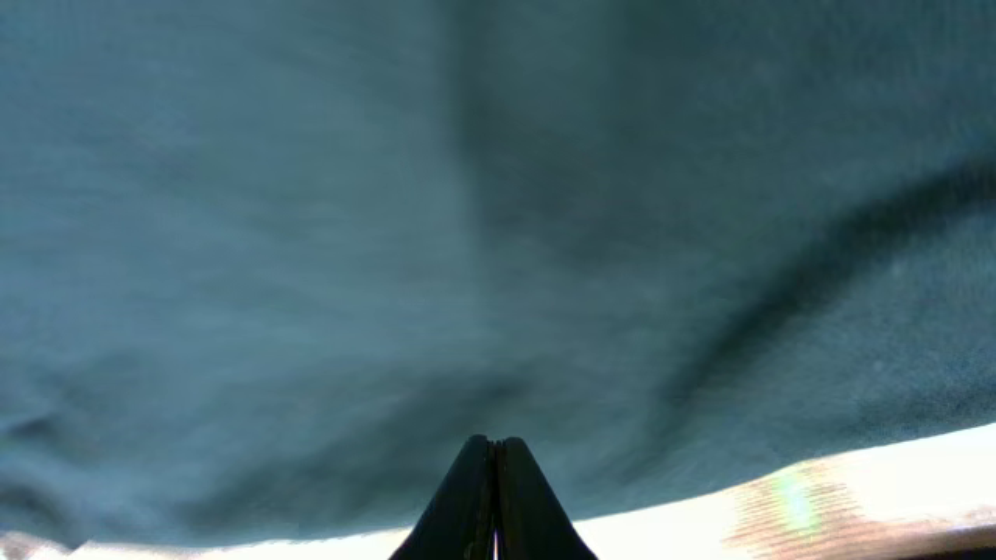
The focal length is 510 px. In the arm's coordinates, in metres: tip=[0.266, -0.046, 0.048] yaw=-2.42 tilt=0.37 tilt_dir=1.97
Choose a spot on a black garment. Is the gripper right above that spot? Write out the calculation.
Black garment: pixel (589, 226)
Going straight down, the gripper lands at: (520, 266)
Offset right in the image ~ 0.016 m
Offset up in the image ~ 0.015 m
Image right, in the arm's axes = (cos(yaw), sin(yaw)) = (cos(-2.42), sin(-2.42)) = (-0.751, -0.661)
Image up, in the arm's axes = (-sin(yaw), cos(yaw)) = (0.661, -0.751)
Move = offset right * image right + offset up * image up = 0.016 * (-0.751, -0.661) + 0.015 * (0.661, -0.751) = (-0.002, -0.022) m
Goal = tip + move = (0.266, -0.046) + (-0.002, -0.022) = (0.264, -0.068) m
Distance to move = sqrt((-0.002)**2 + (-0.022)**2) = 0.022 m
Lined up (within 0.02 m)? 0.022 >= 0.02, so no
